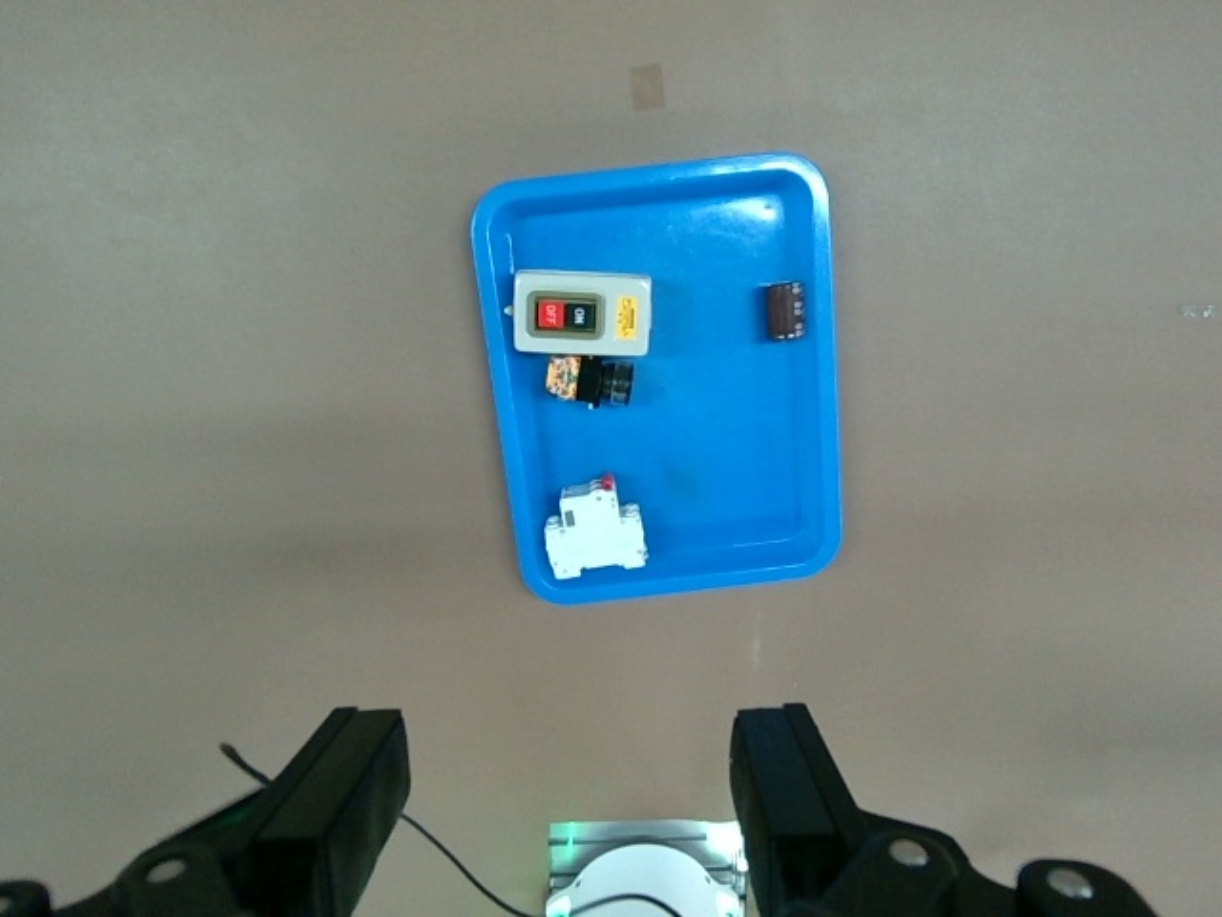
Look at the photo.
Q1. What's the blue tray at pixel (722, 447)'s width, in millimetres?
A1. 260 millimetres

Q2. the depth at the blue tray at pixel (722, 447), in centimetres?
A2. 61.0 centimetres

